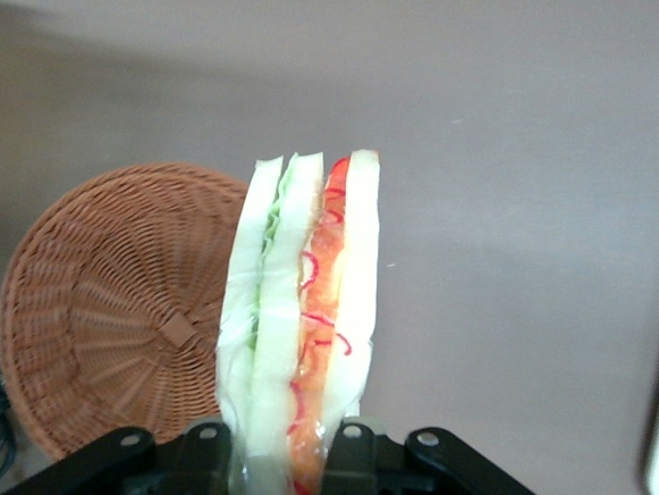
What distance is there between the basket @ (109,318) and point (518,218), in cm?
38.6 cm.
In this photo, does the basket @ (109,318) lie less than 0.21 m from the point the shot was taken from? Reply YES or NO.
NO.
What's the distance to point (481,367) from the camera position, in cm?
40.6 cm.
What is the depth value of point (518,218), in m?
0.398 m.
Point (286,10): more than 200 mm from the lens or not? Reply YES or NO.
YES.
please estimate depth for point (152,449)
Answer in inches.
4.3 in.
